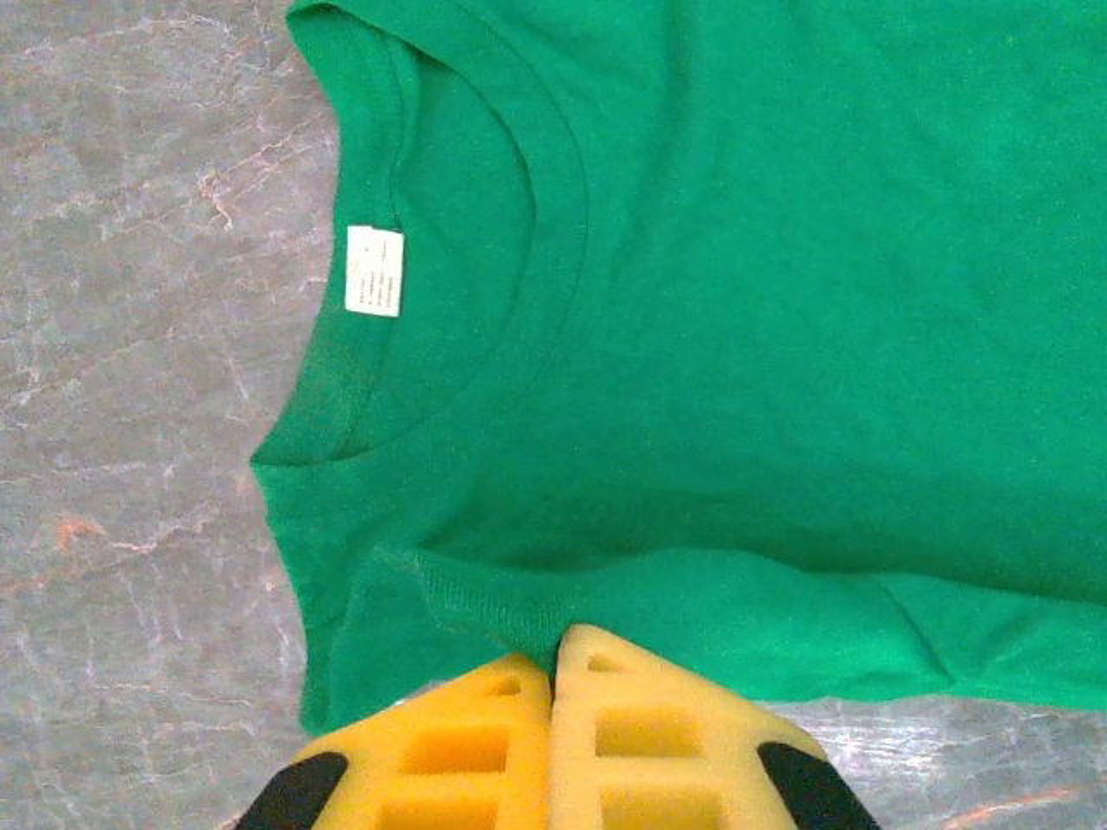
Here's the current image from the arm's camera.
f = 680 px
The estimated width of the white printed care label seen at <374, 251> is 2.0 cm.
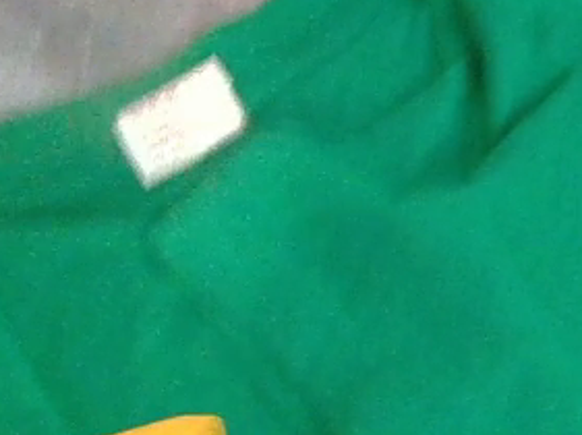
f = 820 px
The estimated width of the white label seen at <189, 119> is 2.2 cm.
